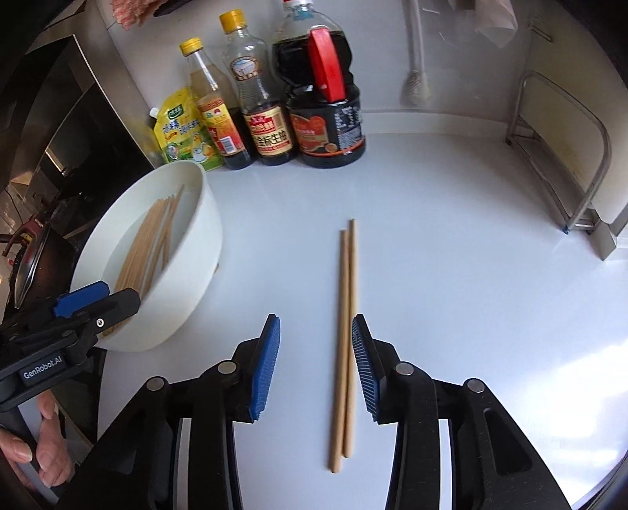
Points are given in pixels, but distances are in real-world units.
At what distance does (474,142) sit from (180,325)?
0.51 m

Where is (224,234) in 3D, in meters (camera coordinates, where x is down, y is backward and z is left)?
(-0.044, -0.303, 0.121)

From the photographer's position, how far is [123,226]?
1.095ft

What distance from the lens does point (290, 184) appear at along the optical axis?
1.072 feet

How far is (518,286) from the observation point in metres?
0.19

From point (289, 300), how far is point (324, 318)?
41 millimetres

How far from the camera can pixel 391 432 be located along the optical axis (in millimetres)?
154

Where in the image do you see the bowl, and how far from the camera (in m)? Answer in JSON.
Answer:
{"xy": [203, 204], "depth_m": 0.222}

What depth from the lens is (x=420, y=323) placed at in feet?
0.65

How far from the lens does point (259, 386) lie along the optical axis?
7.2cm

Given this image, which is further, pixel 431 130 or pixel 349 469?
pixel 431 130

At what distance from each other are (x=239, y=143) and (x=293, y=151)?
0.09 meters

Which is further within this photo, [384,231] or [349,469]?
[384,231]

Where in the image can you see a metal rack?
[561, 157]

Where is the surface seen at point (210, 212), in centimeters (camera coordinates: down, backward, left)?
(-6.0, -23.9, 11.4)

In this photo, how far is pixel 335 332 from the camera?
20.9 centimetres

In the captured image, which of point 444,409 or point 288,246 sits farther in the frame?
point 288,246

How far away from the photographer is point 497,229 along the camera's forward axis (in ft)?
0.73

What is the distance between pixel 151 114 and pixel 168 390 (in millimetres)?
497
